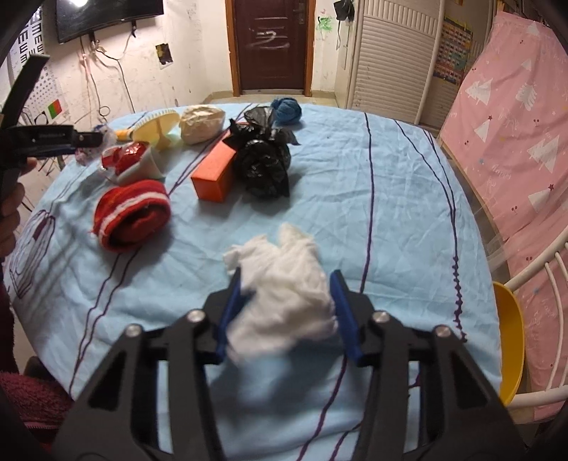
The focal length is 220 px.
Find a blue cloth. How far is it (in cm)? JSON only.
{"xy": [269, 402], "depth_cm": 8.0}
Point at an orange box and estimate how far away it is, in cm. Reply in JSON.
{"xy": [212, 178], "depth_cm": 14.8}
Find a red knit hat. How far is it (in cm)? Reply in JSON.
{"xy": [129, 213], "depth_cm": 11.7}
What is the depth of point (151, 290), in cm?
11.5
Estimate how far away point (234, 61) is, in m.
1.847
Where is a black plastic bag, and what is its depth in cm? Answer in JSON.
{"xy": [261, 164], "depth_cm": 15.3}
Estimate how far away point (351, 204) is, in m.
0.164
